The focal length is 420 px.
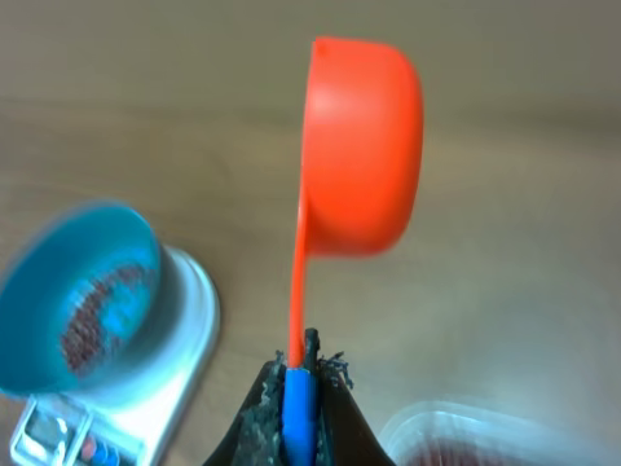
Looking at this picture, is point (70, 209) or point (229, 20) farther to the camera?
point (70, 209)

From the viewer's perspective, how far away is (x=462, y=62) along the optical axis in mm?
365

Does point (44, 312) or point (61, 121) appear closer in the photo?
point (44, 312)

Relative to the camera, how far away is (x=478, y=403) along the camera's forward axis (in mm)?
294

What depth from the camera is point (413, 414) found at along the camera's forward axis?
0.994 feet

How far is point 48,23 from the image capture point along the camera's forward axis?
0.537 meters

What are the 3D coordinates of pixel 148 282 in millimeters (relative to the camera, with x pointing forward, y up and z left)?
(391, -46, 151)

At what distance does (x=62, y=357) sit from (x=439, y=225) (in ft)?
1.175

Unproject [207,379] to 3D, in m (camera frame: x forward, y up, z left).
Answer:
(0.369, -0.129, 0.090)

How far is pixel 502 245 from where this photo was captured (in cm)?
34.4

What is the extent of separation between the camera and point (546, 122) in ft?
1.262

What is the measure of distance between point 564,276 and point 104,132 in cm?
61.5

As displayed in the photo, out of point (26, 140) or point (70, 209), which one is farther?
point (26, 140)

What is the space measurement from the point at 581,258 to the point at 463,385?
134 millimetres

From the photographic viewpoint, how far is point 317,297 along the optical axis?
1.230 feet

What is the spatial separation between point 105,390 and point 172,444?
0.073 metres

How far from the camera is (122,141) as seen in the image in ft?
1.953
